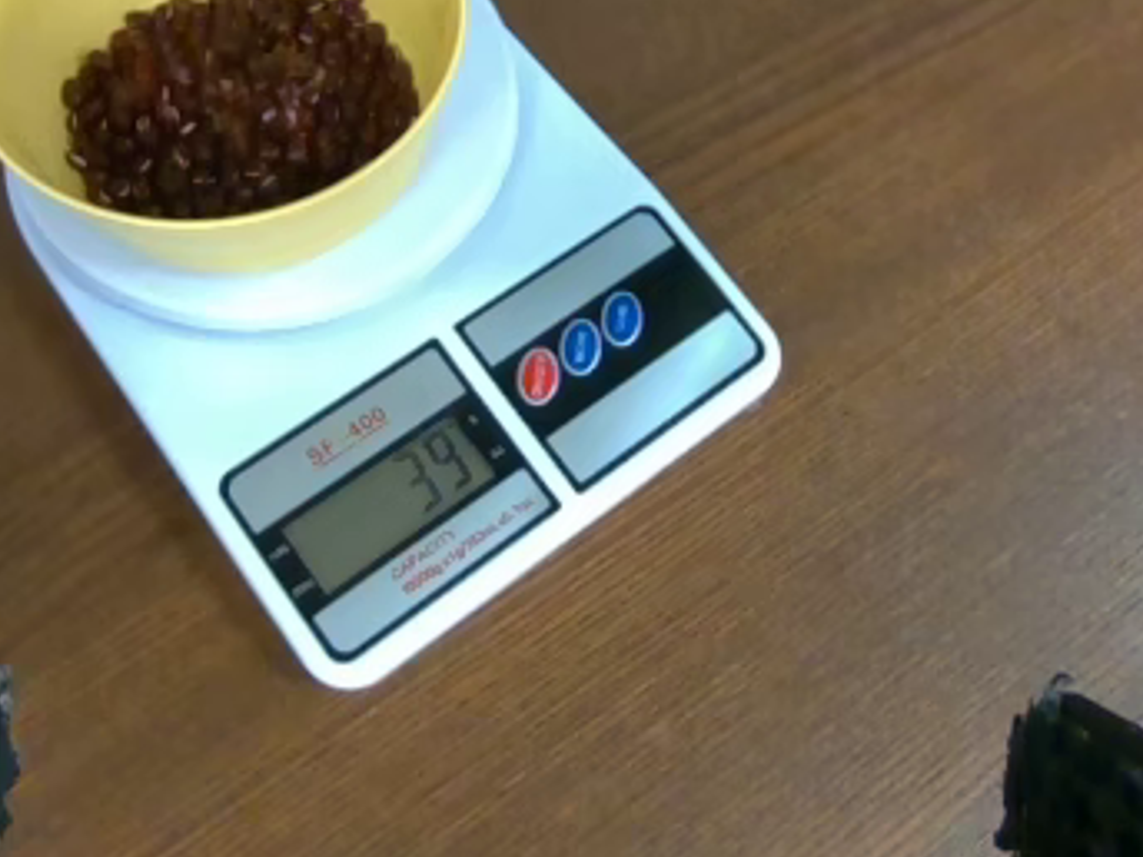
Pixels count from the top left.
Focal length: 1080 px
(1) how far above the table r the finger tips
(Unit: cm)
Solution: The tips are 18.5 cm up.
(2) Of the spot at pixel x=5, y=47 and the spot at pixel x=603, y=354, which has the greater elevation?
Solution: It's the spot at pixel x=5, y=47.
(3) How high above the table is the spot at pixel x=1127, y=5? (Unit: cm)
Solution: It's 0.0 cm up.
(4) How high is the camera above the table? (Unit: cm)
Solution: It's 28.6 cm up.
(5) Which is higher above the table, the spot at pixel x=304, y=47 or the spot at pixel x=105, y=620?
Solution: The spot at pixel x=304, y=47 is higher.
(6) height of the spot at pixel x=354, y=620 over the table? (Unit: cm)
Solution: It's 1.7 cm up.
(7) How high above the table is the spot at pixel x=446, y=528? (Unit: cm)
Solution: Its height is 1.8 cm.
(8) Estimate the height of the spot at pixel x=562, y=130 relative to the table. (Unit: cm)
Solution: Its height is 2.5 cm.
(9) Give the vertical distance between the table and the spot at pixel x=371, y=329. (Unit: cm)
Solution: It's 2.5 cm up.
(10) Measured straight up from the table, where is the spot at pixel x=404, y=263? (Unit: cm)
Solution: It's 3.5 cm up.
